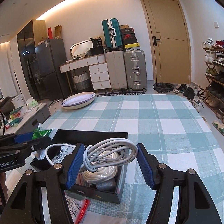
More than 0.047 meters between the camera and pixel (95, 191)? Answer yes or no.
yes
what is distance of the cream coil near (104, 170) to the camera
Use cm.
It's roughly 16.1 centimeters from the lens.
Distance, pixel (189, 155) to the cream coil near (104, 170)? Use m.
Looks like 0.205 meters.
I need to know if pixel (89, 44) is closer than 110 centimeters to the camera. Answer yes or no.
no
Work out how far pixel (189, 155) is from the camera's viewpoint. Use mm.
Its depth is about 191 millimeters.
